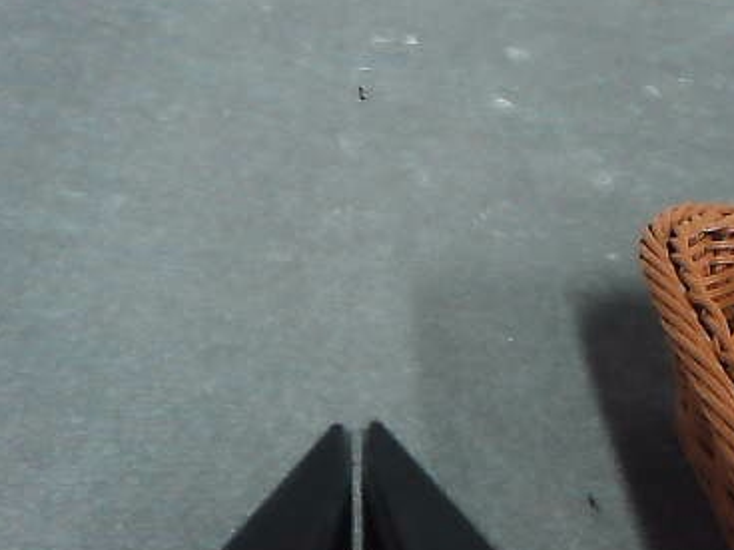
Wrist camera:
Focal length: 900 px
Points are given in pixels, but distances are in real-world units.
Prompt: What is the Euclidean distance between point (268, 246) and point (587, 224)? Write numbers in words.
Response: One hundred forty-seven millimetres

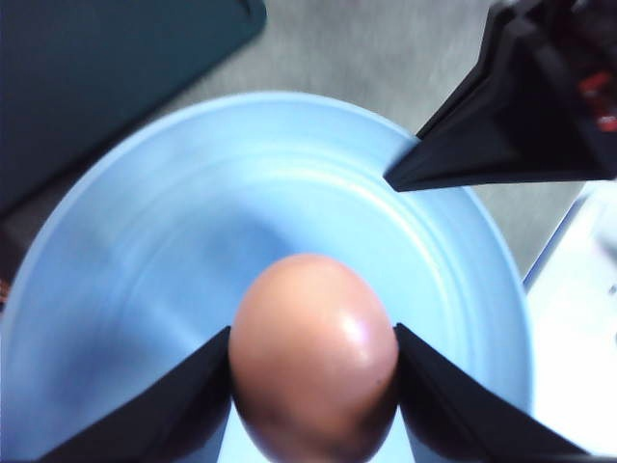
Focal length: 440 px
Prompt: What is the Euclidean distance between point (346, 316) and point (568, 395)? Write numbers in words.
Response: Two hundred ninety-six millimetres

